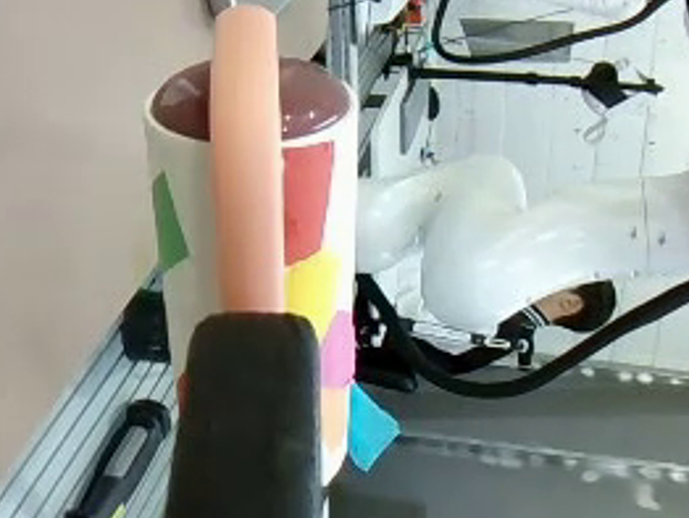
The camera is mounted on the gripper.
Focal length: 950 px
> The point at (80, 182) is how far from the camera? A rough figure will do.
2 feet.
> Given the point at (656, 498) and the point at (406, 35), return the one farther from the camera.
The point at (656, 498).
> How far is the point at (524, 30) from me, looking through this camera? A rough figure will do.
9 feet.
> How far are the point at (524, 30) and the point at (80, 182) from each other? A rough figure will do.
8 feet.
> Depth estimate for the point at (553, 403), please. A rough figure will do.
14 feet.
> What distance is the point at (550, 511) from the camera at? A rough figure will do.
12 feet.
> Under 6 feet from the camera, the point at (532, 400)? Write 1 for yes and 0 for no.
0
